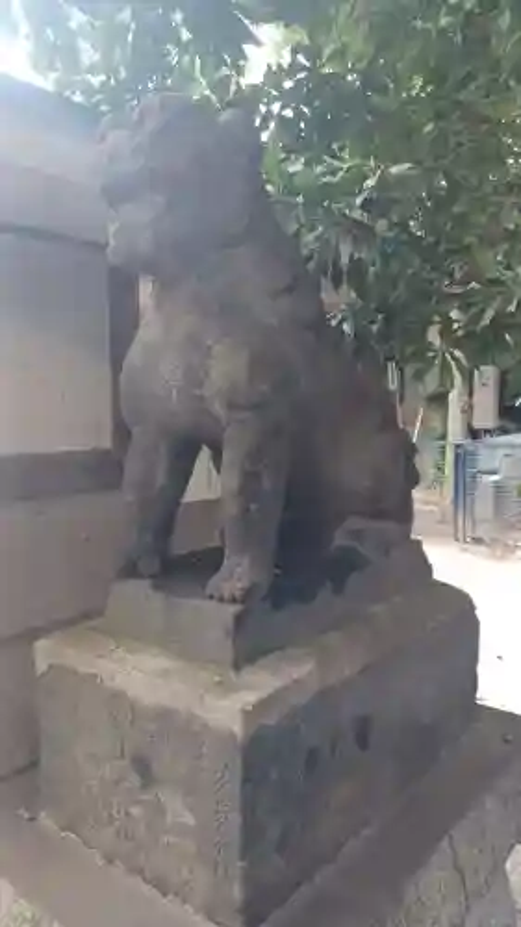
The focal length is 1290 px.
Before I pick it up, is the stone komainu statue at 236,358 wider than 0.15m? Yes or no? Yes.
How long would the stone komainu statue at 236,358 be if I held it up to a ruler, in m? Estimated 0.78m.
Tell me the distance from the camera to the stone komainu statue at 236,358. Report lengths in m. Looks like 1.99m.
